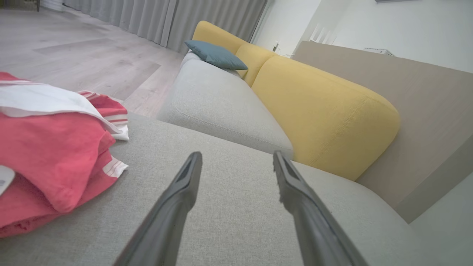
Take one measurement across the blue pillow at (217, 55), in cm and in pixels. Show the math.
Physical span ≈ 65.9 cm
Endpoints: (184, 41), (247, 68)
Span in the image = √((247 - 184)² + (68 - 41)²) = 69 px
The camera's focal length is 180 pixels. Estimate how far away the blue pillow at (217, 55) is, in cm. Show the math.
Distance from the camera = focal length · physical span / span in the image = 180 · 65.9 / 69 = 171.9 cm
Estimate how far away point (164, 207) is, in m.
0.068
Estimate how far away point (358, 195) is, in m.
0.547
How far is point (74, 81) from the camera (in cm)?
107.1
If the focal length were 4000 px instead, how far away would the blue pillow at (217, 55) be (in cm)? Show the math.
Distance from the camera = focal length · physical span / span in the image = 4000 · 65.9 / 69 = 3820.3 cm
